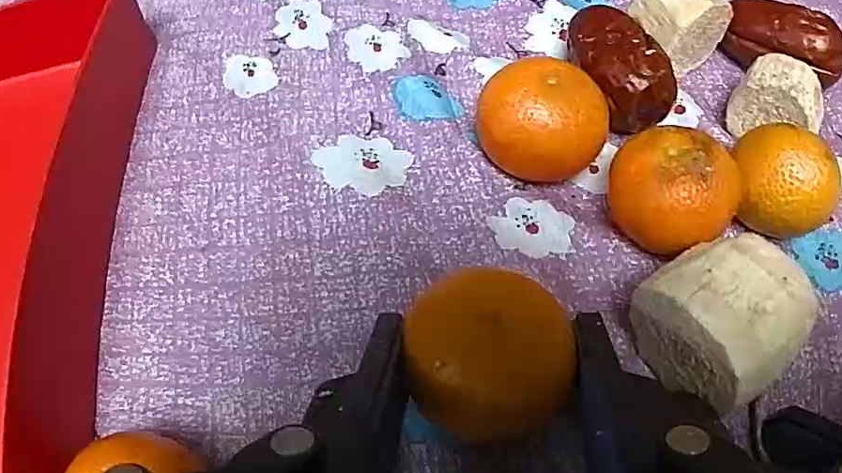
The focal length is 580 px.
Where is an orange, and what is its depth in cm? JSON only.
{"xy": [489, 341], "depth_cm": 10.2}
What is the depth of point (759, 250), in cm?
11.6
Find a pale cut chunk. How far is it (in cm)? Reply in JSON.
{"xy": [724, 315], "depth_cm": 10.5}
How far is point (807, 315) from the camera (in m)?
0.110
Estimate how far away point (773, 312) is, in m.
0.106
